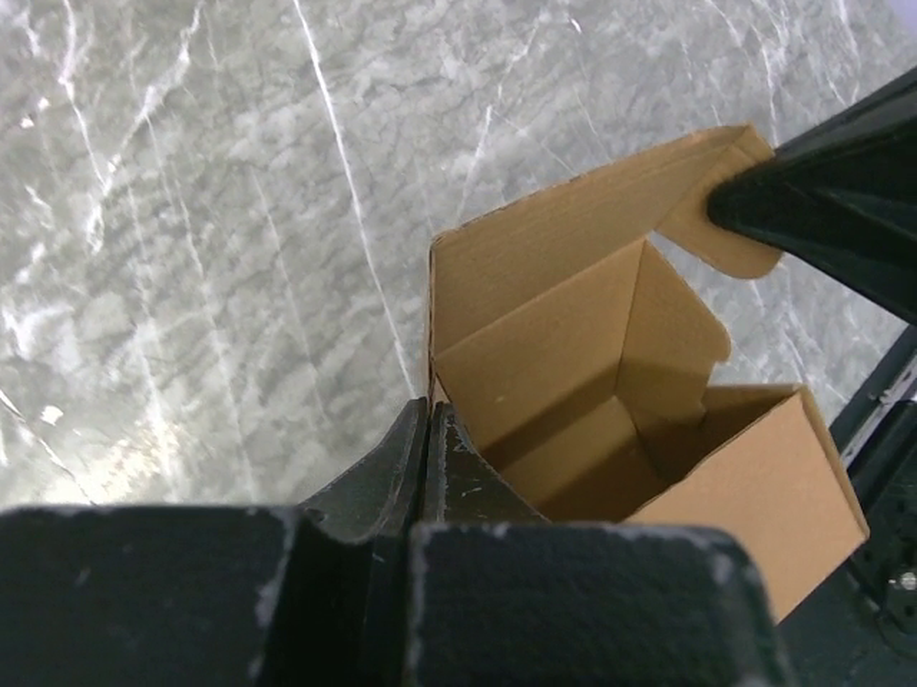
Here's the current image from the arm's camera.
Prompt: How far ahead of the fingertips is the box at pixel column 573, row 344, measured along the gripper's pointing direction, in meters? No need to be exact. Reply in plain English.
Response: Along the tool axis, the box at pixel column 573, row 344 sits beyond the tool tip by 0.06 m.

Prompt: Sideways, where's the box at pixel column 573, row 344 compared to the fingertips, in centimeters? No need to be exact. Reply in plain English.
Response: Relative to the jaws, the side-to-side position of the box at pixel column 573, row 344 is 5 cm to the right.

